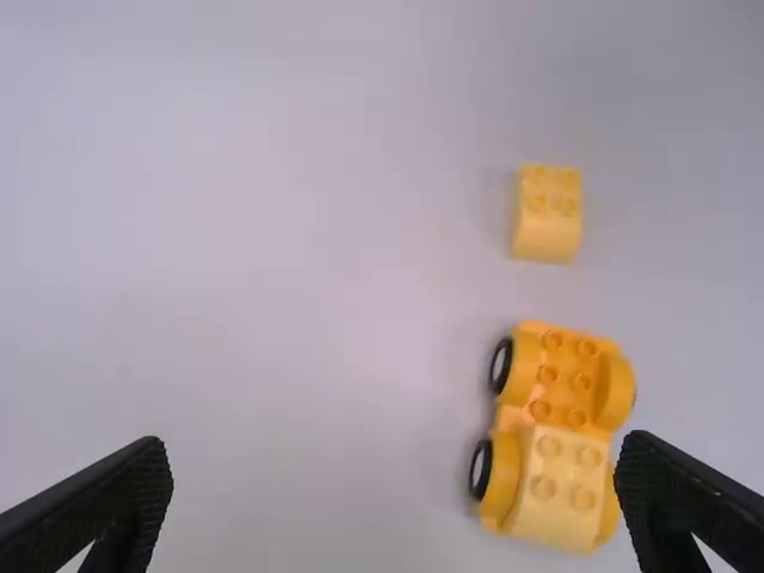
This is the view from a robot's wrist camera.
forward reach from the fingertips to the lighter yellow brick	6cm
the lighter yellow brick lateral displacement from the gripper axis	Right by 7cm
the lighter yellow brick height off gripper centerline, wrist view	Down by 8cm
